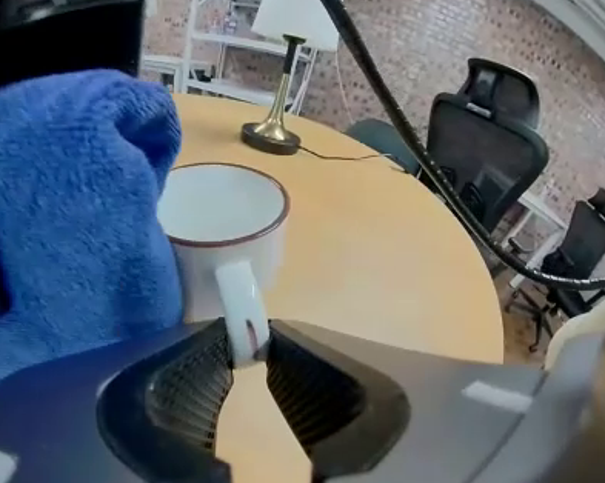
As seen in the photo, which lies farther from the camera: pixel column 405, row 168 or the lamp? Pixel column 405, row 168.
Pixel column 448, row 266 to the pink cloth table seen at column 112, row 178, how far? No pink cloth table in view.
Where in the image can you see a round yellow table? column 399, row 268
